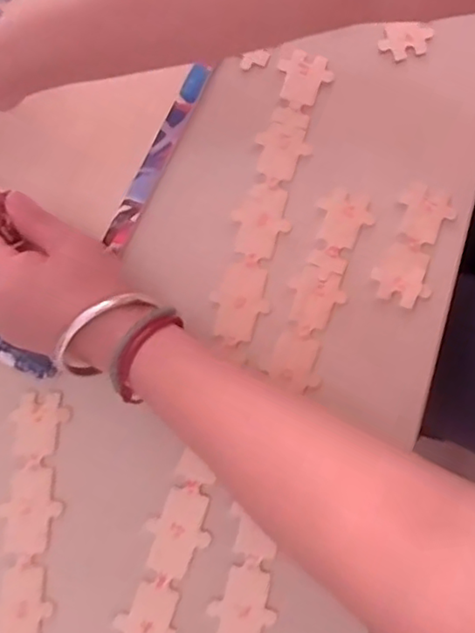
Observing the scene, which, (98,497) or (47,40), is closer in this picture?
(47,40)

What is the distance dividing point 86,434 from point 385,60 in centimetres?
31.3

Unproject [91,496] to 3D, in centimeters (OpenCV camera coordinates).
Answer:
(-8.5, 10.4, 41.5)

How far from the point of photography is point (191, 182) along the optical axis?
1.305 feet

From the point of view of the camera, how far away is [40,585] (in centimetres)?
41.9

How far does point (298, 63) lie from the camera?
39.1cm

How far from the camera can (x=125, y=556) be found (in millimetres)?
409

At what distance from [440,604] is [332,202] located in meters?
0.23

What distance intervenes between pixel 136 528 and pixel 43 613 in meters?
0.07

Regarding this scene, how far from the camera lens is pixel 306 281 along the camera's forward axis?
0.39 meters

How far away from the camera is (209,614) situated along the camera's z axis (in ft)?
1.32

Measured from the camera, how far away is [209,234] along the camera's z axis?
39.8 centimetres

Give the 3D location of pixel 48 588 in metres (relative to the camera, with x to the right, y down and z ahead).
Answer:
(-0.107, 0.154, 0.419)

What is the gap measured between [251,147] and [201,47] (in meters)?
0.09

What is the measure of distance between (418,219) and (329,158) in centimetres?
7.3

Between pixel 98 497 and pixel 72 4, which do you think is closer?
pixel 72 4

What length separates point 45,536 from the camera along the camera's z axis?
41.9 centimetres

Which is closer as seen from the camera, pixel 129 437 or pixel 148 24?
pixel 148 24

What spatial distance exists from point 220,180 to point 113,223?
75mm

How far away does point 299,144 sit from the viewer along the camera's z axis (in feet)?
1.28

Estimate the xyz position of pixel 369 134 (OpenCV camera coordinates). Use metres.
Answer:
(0.090, -0.125, 0.387)
